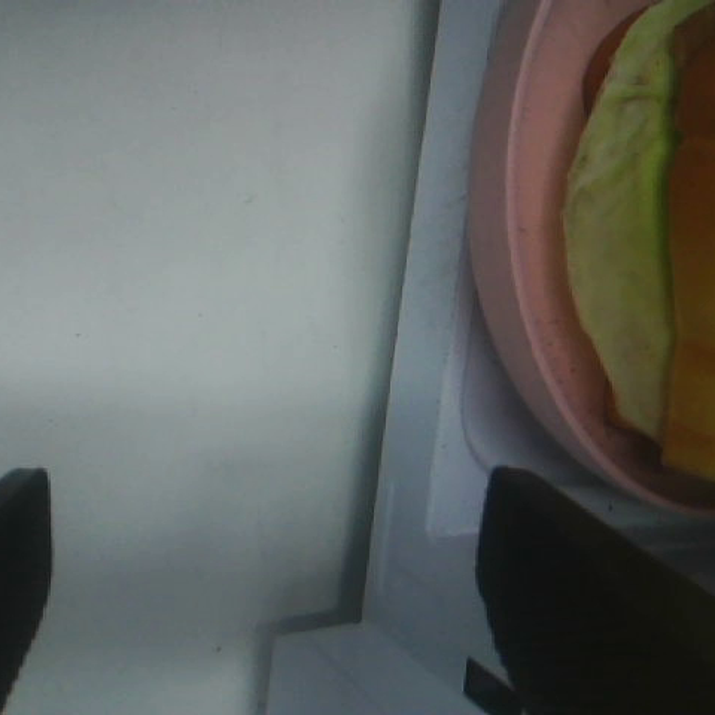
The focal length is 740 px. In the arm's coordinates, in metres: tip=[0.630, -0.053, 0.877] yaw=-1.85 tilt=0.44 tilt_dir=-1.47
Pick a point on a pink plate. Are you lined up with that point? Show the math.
Pink plate: pixel (519, 253)
Where the gripper would land: (96, 348)
Offset right in the picture ≈ 0.102 m
Offset up in the picture ≈ 0.035 m
Picture right, in the arm's axes = (cos(yaw), sin(yaw)) = (cos(-1.85), sin(-1.85)) = (-0.276, -0.961)
Picture up, in the arm's axes = (-sin(yaw), cos(yaw)) = (0.961, -0.276)
Move = offset right · picture right + offset up · picture up = 0.102 · (-0.276, -0.961) + 0.035 · (0.961, -0.276) = (0.005, -0.108) m
New position = tip + move = (0.630, -0.053) + (0.005, -0.108) = (0.635, -0.161) m
Distance to move = √(0.005² + (-0.108)²) = 0.108 m
Lined up (within 0.02 m)? 0.108 ≥ 0.02, so no
